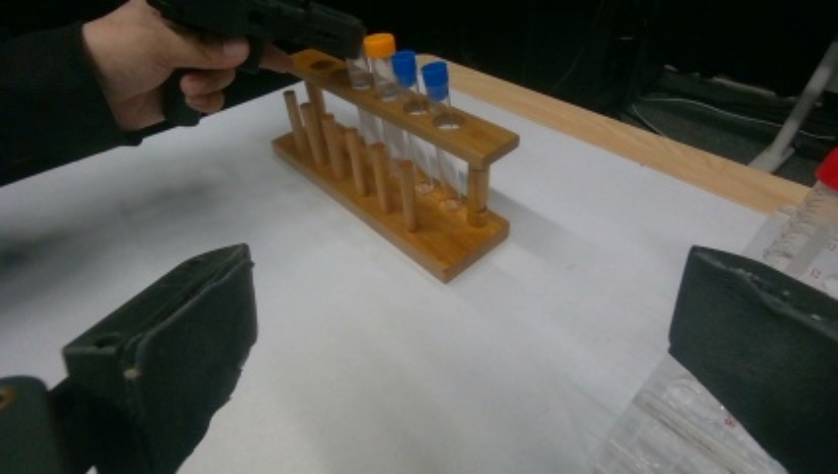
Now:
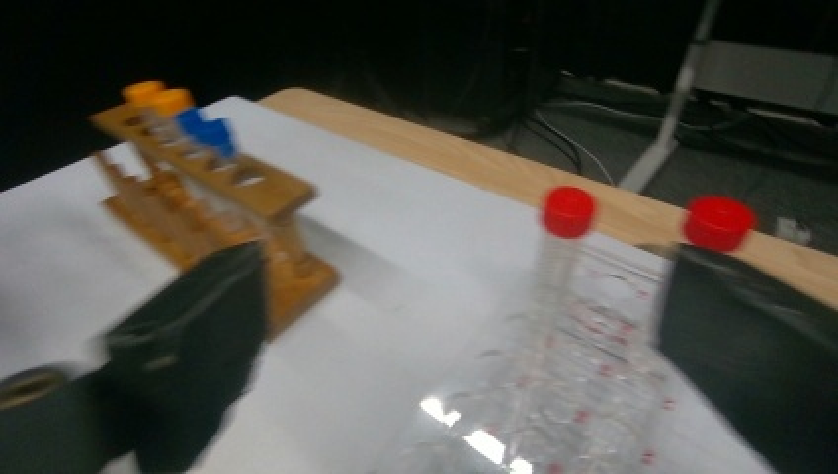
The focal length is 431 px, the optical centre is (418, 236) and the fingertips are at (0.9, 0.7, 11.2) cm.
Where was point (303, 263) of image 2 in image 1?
[482, 212]
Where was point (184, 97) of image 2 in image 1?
[393, 42]
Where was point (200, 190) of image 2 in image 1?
[378, 134]
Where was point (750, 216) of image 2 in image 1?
out of view
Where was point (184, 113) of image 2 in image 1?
[398, 55]
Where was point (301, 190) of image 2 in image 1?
[507, 138]
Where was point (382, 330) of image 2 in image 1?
[557, 285]
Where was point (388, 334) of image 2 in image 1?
[564, 290]
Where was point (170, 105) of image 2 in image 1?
[380, 48]
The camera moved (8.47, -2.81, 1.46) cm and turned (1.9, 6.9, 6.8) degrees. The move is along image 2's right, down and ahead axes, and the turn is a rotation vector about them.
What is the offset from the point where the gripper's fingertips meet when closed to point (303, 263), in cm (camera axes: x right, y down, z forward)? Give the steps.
In image 1: (482, 212)
Lens distortion: small
With the camera's turn undone = (482, 212) rotated by (-1.9, -6.9, -6.8) degrees = (427, 222)
Parallax in x = 427 - 303 = 124 px
Pixels from centre = 427 - 418 = 9 px
Depth = (focal length × move right - pixels from centre × move ahead) / parallax = (431 × 8.47 - 9 × 1.46) / 124 = (3650.57 - 13.14) / 124 = 3637.43 / 124 = 29.3 cm
Right of the camera = (x - centre x) × depth / focal length = (303 - 418) × 29.3 / 431 = -7.8 cm
Down from the camera = (y - centre y) × depth / focal length = (263 - 236) × 29.3 / 431 = 1.8 cm
Offset = (right, down, depth) - fingertips = (-7.8, 1.8, 29.3) - (0.9, 0.7, 11.2) = (-8.7, 1.1, 18.1) cm
Would the fingertips close on that exact spot? no
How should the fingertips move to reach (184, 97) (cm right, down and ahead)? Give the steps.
In image 1: (393, 42)
Lens distortion: small
With the camera's turn undone = (393, 42) rotated by (-1.9, -6.9, -6.8) degrees = (319, 63)
Parallax in x = 319 - 184 = 135 px
Pixels from centre = 319 - 418 = -99 px
Depth = (focal length × move right - pixels from centre × move ahead) / parallax = (431 × 8.47 - (-99) × 1.46) / 135 = (3650.57 - (-144.54)) / 135 = 3795.11 / 135 = 28.1 cm
Right of the camera = (x - centre x) × depth / focal length = (184 - 418) × 28.1 / 431 = -15.3 cm
Down from the camera = (y - centre y) × depth / focal length = (97 - 236) × 28.1 / 431 = -9.1 cm
Offset = (right, down, depth) - fingertips = (-15.3, -9.1, 28.1) - (0.9, 0.7, 11.2) = (-16.2, -9.8, 16.9) cm
Would the fingertips close on that exact spot? no
